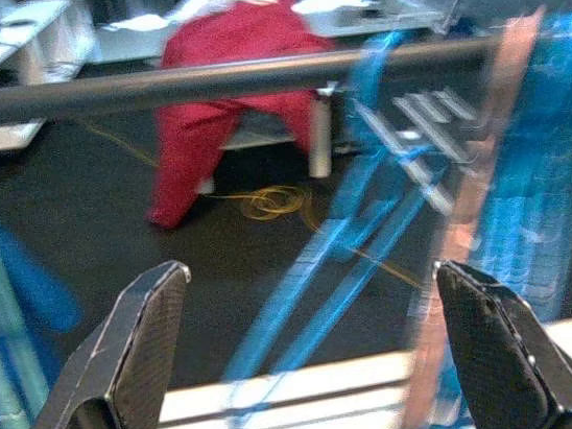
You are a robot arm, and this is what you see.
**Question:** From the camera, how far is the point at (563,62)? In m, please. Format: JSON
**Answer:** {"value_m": 0.227}

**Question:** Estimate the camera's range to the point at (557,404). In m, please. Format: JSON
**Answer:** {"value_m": 0.066}

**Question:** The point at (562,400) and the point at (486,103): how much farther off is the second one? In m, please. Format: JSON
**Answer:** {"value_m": 0.195}

